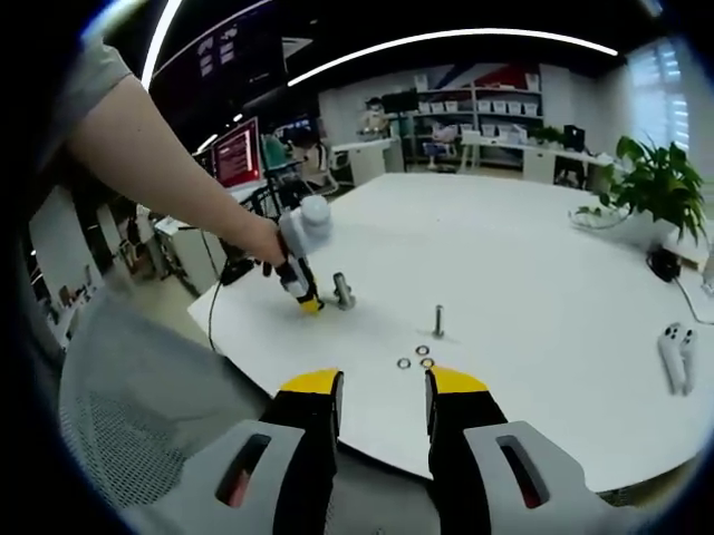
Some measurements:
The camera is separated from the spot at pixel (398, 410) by 9.7 in.
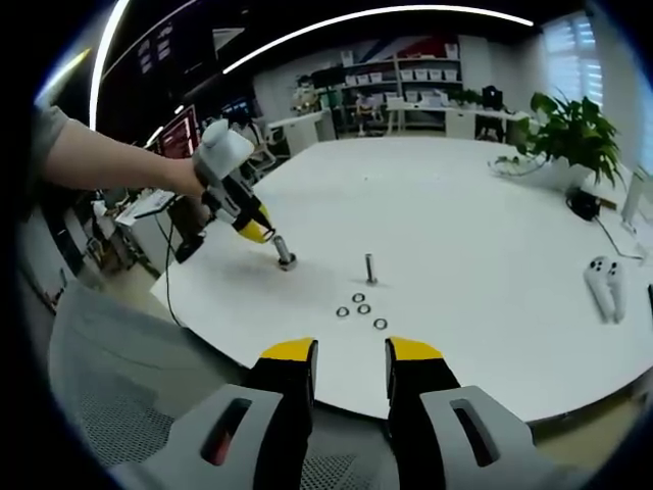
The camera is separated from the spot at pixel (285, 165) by 38.3 in.
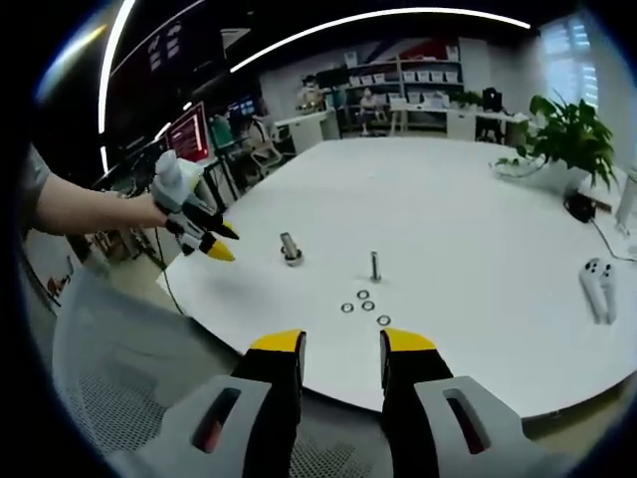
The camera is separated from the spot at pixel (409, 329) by 10.1 in.
